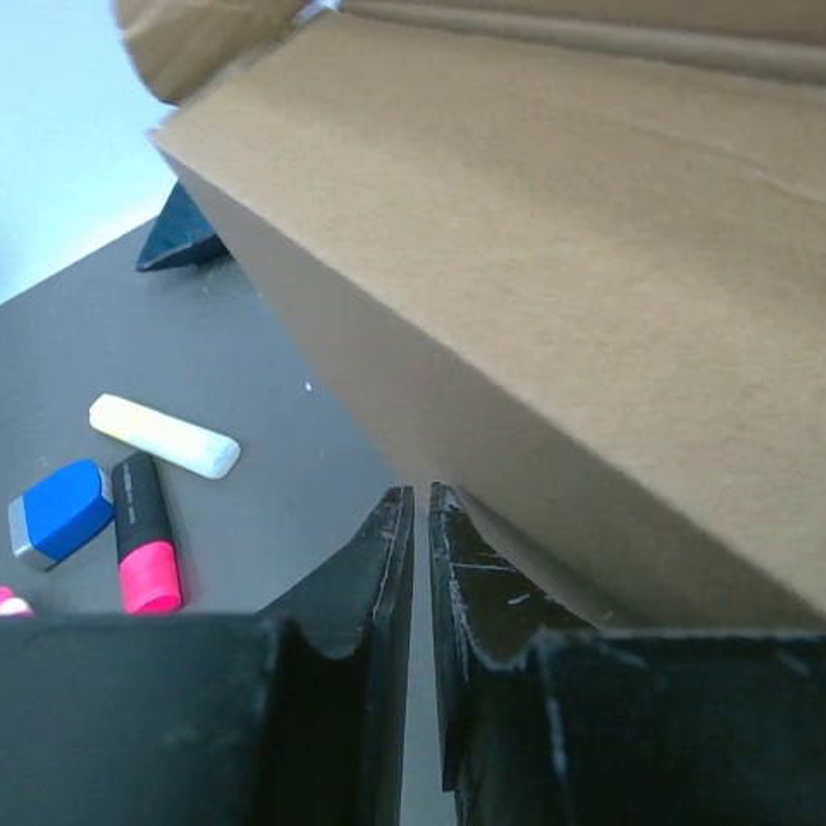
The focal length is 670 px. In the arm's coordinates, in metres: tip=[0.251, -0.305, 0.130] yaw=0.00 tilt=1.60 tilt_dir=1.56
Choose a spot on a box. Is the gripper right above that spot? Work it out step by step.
Box: at (630, 293)
Spot straight below the gripper: (530, 684)
Offset right in the picture ≈ 0.049 m
Offset up in the picture ≈ -0.017 m (measured parallel to the ground, though from here the point appears above the landing spot)
Picture right, in the arm's axes = (cos(yaw), sin(yaw)) = (cos(0.00), sin(0.00)) = (1.000, 0.000)
Picture up, in the arm's axes = (-sin(yaw), cos(yaw)) = (0.000, 1.000)
Move = offset right · picture right + offset up · picture up = 0.049 · (1.000, 0.000) + (-0.017) · (0.000, 1.000) = (0.049, -0.017) m
Goal = tip + move = (0.251, -0.305) + (0.049, -0.017) = (0.300, -0.322) m
Length of the move = √(0.049² + (-0.017)²) = 0.052 m
Lined up (within 0.02 m)? 0.052 ≥ 0.02, so no
